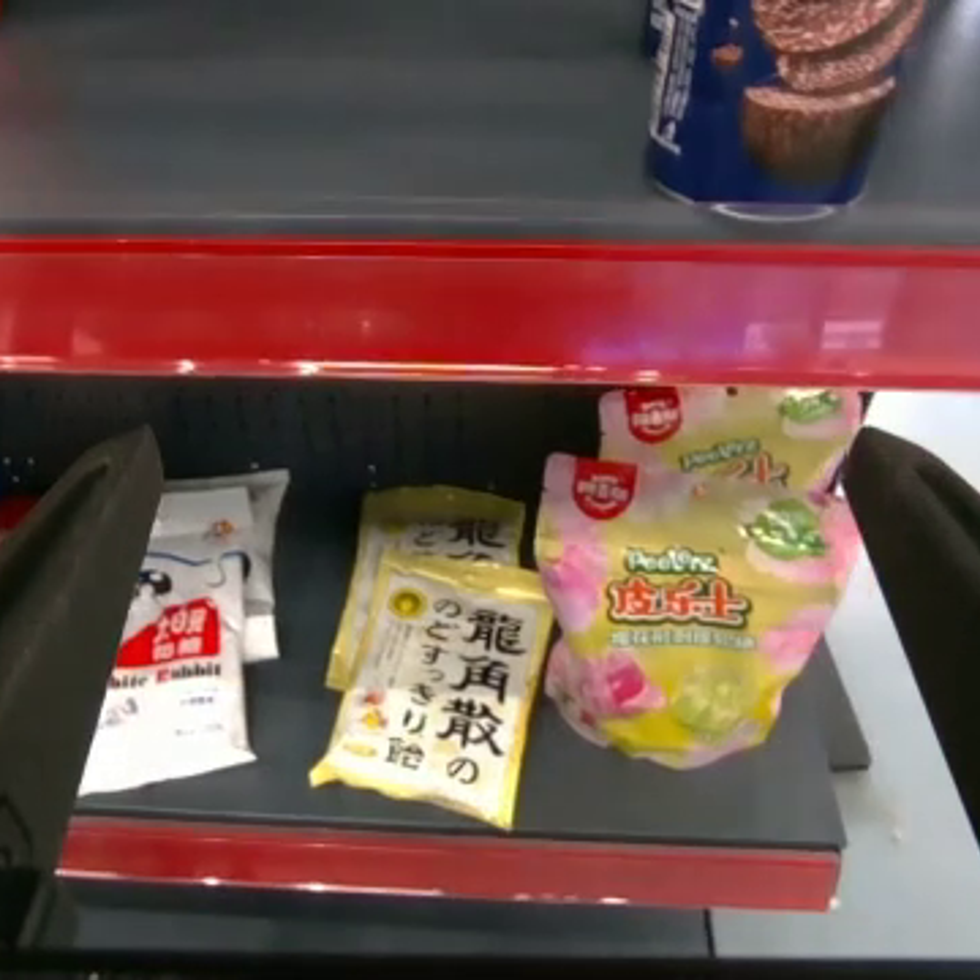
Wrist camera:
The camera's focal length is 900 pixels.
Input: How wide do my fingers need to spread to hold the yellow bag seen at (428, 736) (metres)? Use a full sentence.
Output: The yellow bag seen at (428, 736) has a width of 0.119 m.
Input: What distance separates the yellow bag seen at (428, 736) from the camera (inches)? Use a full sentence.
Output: In this image, the depth of the yellow bag seen at (428, 736) is roughly 23.1 in.
